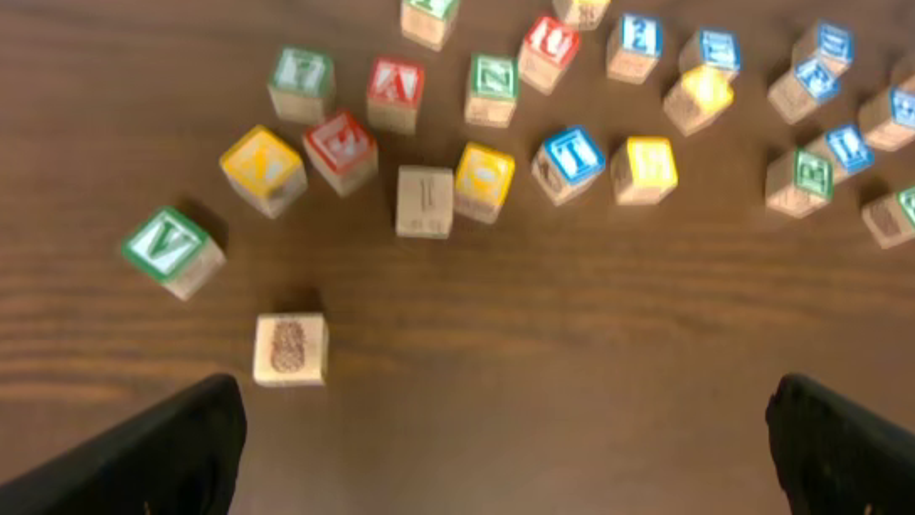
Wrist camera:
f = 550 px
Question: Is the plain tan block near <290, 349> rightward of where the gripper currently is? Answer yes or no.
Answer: No.

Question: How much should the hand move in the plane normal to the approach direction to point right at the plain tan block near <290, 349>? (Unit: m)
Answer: Left 0.099 m; down 0.099 m.

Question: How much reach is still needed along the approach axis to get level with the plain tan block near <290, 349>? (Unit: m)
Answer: Approximately 0.131 m.

